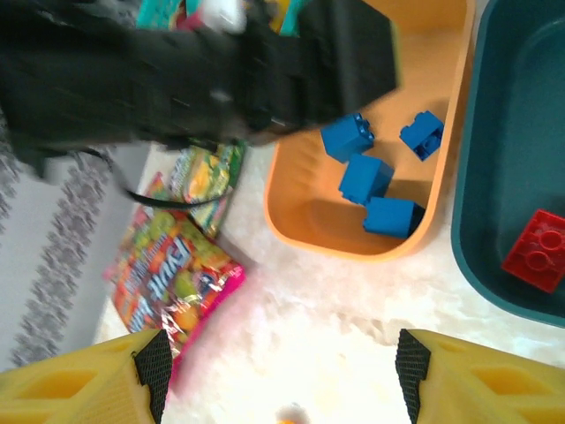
Would you say the orange bin at pixel (291, 225) is less than 600 millimeters from the gripper's fingertips? Answer in JSON.
Answer:
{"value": true}
Approach-axis distance from fingertips to the red lego at pixel (537, 250), please. Use mm. Answer in JSON.
Answer:
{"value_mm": 131}
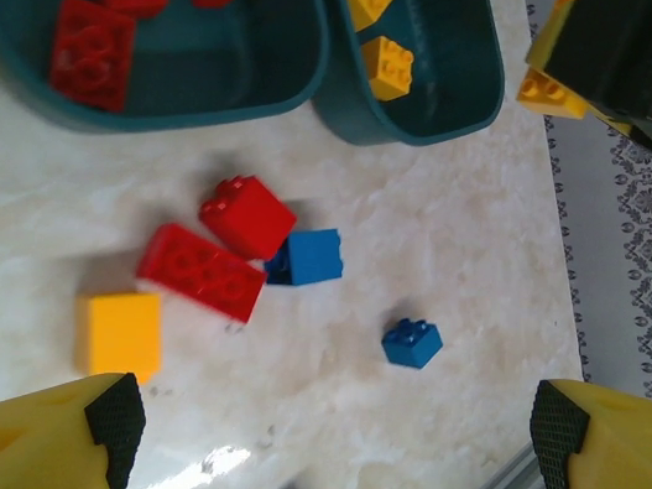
Would you say the red-filled teal bin at pixel (269, 71) is less than 100 millimeters from the gripper's fingertips? Answer in JSON.
Answer:
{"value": false}
